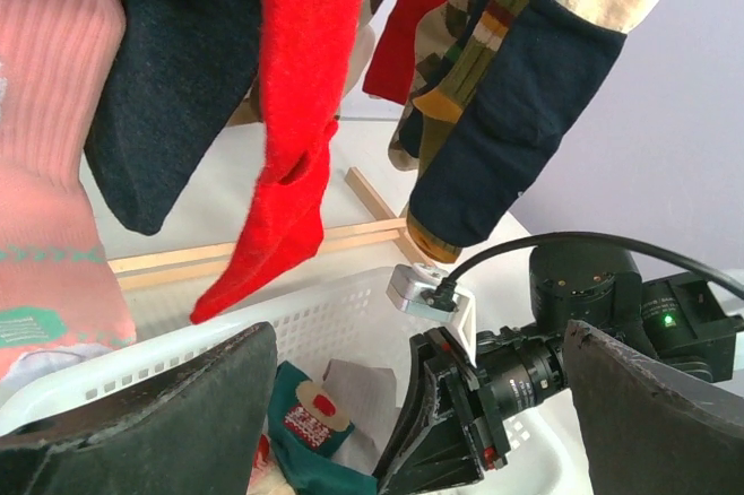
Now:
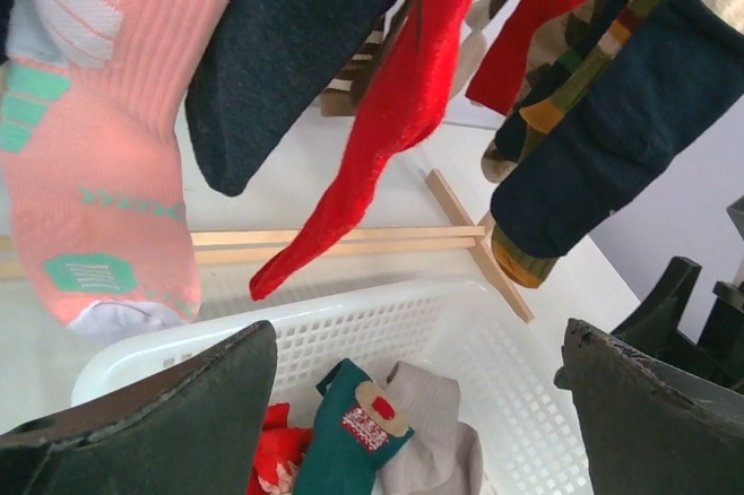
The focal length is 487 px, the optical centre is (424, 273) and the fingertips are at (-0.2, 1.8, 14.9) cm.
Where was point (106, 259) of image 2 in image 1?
[29, 311]
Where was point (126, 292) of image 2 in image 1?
[55, 338]
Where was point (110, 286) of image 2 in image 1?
[37, 336]
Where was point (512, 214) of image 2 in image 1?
[432, 212]
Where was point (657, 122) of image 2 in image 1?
[542, 109]
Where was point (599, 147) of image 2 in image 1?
[496, 139]
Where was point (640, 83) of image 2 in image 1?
[520, 78]
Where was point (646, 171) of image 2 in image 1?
[541, 152]
